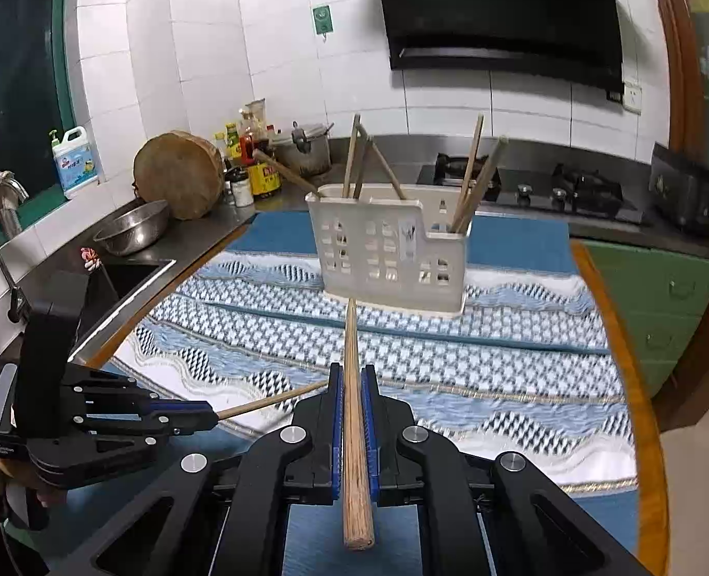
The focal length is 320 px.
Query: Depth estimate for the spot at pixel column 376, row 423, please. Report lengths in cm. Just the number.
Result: 8.6
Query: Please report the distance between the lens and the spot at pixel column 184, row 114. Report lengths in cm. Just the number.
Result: 85.3
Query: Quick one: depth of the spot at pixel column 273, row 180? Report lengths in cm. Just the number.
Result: 98.9
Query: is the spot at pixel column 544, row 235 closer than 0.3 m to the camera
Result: No
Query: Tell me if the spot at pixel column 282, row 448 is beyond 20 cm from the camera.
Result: No
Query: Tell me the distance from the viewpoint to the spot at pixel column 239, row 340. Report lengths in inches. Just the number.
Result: 15.5
